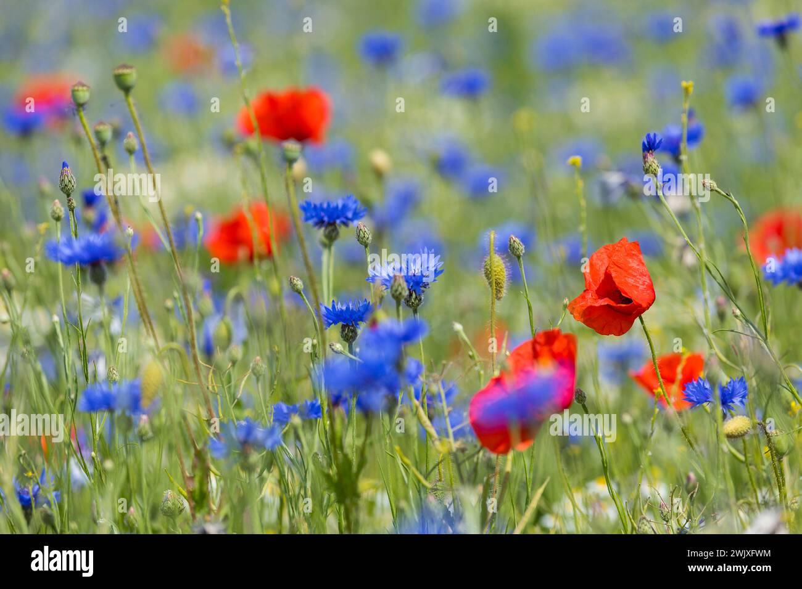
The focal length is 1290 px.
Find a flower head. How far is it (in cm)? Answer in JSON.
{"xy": [614, 289], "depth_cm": 70.4}
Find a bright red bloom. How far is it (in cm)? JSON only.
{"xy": [512, 379], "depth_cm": 66.1}
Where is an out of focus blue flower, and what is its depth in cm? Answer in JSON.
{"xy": [84, 249], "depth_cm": 77.4}
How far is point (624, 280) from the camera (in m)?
0.685
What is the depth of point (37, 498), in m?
0.748
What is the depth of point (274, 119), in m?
1.001
